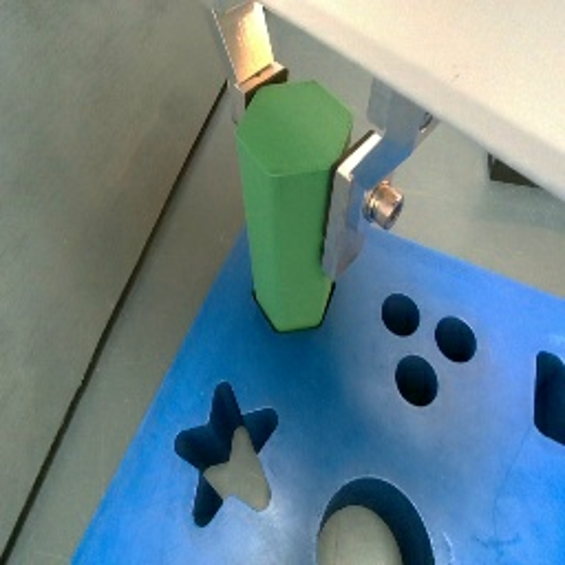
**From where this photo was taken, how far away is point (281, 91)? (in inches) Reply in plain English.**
That's 5.1 inches.

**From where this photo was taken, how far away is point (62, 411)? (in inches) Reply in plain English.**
That's 8.2 inches.

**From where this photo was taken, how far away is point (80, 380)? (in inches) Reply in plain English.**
That's 8.6 inches.

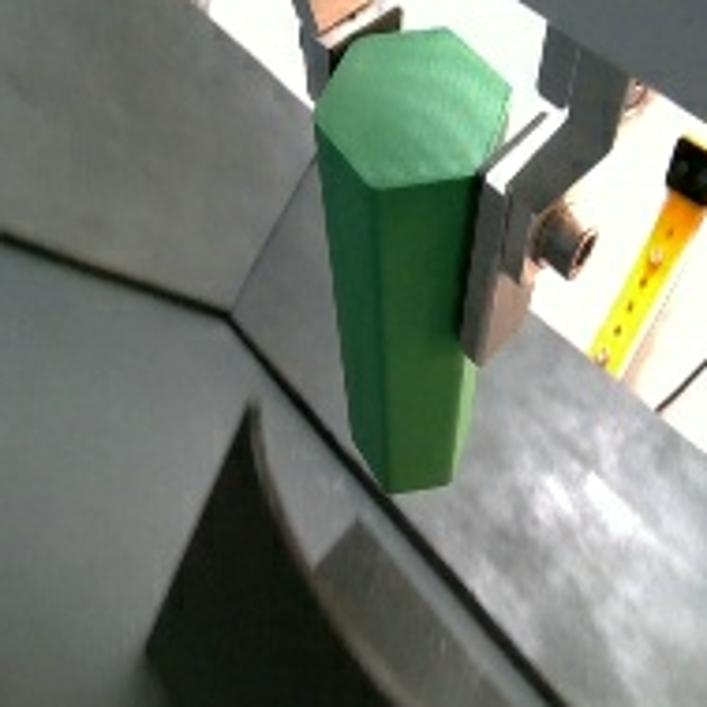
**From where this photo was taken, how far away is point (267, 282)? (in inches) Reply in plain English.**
That's 21.1 inches.

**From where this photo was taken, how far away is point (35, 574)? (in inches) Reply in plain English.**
That's 7.7 inches.

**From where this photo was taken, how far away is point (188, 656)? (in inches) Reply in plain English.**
That's 7.4 inches.

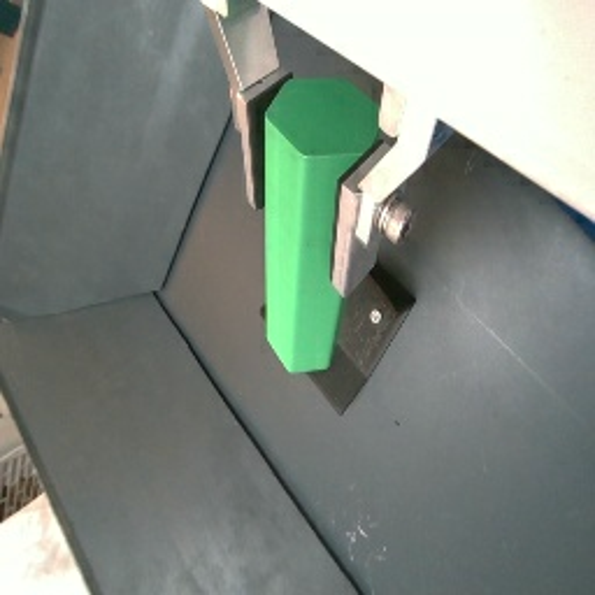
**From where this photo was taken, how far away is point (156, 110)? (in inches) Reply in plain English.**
That's 16.5 inches.

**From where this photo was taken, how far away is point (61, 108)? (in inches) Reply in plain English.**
That's 16.1 inches.

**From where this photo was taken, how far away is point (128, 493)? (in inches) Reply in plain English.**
That's 16.6 inches.

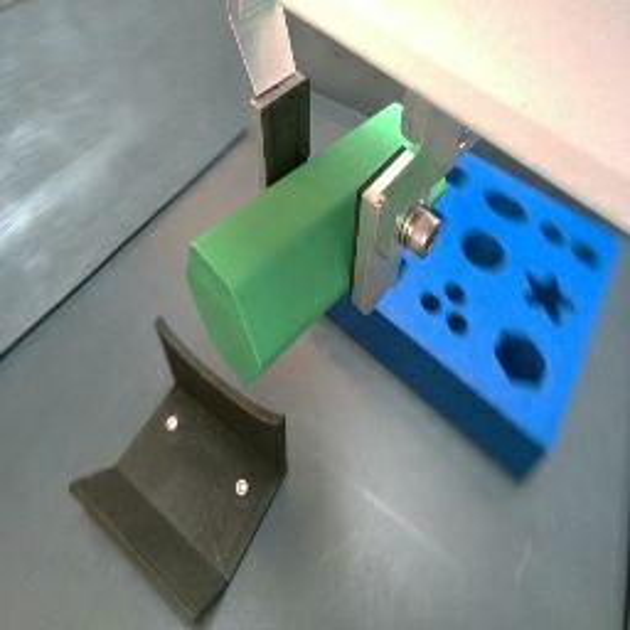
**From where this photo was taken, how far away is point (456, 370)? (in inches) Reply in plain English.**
That's 12.3 inches.

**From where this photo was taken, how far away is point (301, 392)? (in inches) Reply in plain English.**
That's 14.0 inches.

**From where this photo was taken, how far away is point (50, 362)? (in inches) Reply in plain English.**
That's 14.3 inches.

